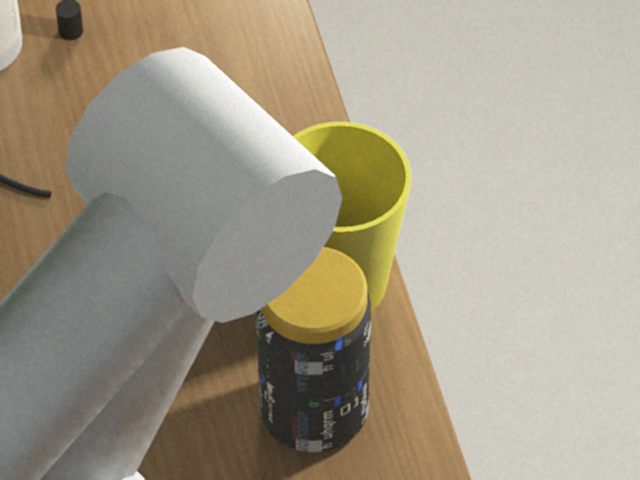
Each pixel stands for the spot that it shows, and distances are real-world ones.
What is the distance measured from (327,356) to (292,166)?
30.5 cm

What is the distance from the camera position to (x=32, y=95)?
1726 millimetres

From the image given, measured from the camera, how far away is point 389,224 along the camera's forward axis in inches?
60.23

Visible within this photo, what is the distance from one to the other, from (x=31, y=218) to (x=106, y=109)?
1.552 ft

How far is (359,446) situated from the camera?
1552 mm

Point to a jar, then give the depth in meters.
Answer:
(316, 356), 1.460 meters

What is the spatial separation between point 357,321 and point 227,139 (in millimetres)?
303

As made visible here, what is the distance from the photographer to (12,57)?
174.2 cm

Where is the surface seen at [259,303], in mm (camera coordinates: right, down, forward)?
(-30, 31, 1227)

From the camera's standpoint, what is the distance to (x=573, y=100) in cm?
261.0

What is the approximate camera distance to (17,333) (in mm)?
1188

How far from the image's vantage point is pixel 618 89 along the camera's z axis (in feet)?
8.594

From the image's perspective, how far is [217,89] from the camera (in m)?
1.206

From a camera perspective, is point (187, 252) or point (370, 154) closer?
point (187, 252)

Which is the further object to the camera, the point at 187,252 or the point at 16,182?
the point at 16,182

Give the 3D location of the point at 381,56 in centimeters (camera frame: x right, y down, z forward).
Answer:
(6.5, -19.5, 264.7)

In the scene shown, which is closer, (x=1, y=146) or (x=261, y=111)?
(x=261, y=111)

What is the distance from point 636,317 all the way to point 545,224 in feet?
0.464
